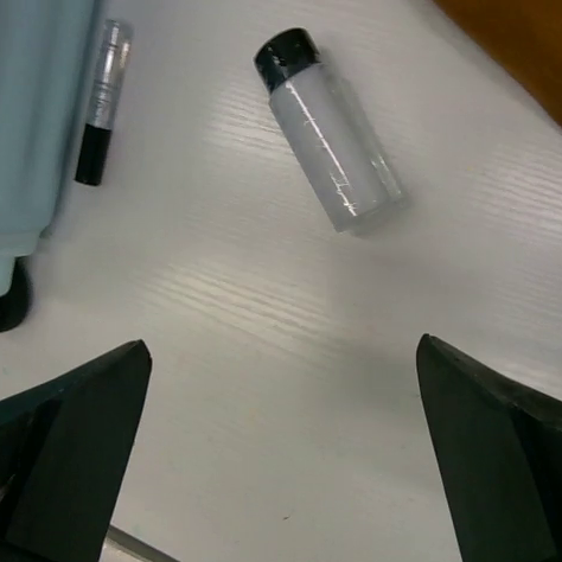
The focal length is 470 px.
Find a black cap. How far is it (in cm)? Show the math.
Position in the image: (288, 57)
Opposite edges: (259, 72), (311, 39)
Size in the image = sqrt((311 - 259)^2 + (72 - 39)^2) = 62 px
Actual size: about 2.7 cm
Distance = focal length * actual size / size in the image = 470 * 2.7 / 62 = 20.5 cm
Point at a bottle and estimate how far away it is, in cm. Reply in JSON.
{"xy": [333, 142], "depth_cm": 21.3}
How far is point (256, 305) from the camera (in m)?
0.261
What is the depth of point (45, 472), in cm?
8.9
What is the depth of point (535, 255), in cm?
21.8
